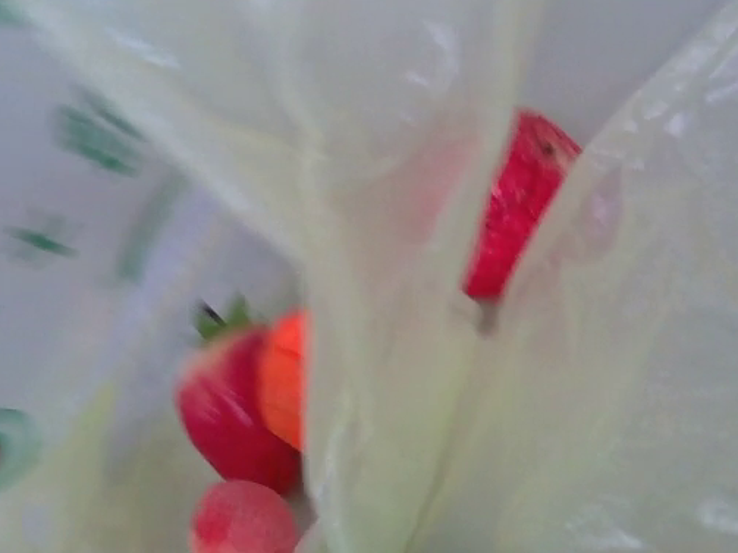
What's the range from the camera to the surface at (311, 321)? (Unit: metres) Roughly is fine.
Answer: 0.22
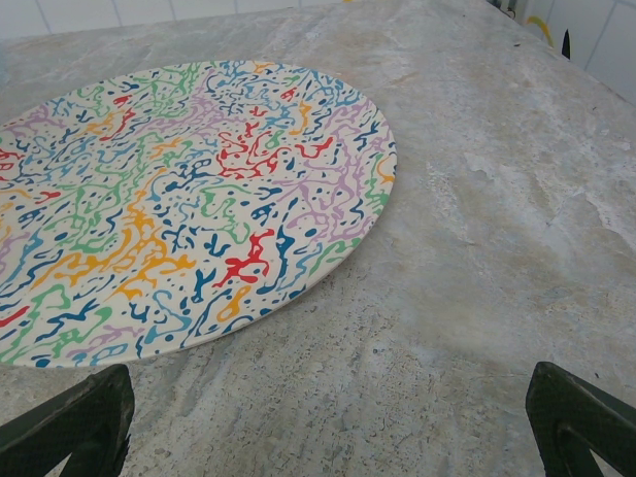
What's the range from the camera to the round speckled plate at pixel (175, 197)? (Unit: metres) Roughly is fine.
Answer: 0.21
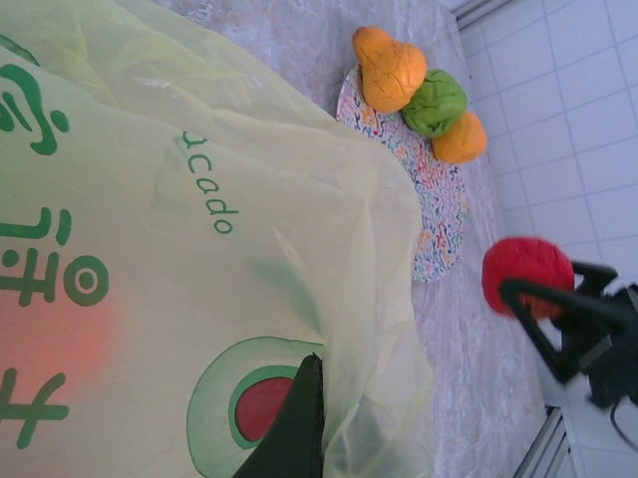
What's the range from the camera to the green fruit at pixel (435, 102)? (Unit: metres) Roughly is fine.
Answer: 0.42
